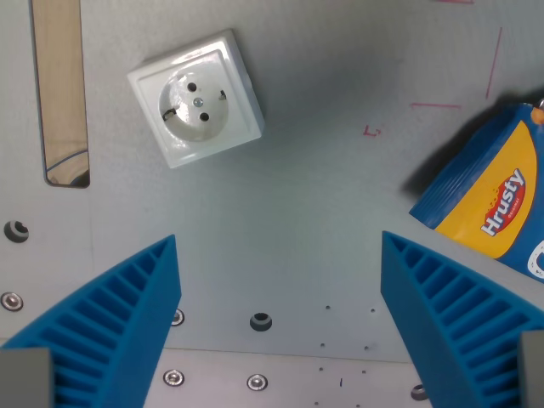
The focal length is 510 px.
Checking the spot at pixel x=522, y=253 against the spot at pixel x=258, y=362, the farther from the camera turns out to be the spot at pixel x=258, y=362.
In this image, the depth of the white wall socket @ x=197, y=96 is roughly 0.310 m.
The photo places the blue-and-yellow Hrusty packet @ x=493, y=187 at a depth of 0.338 m.
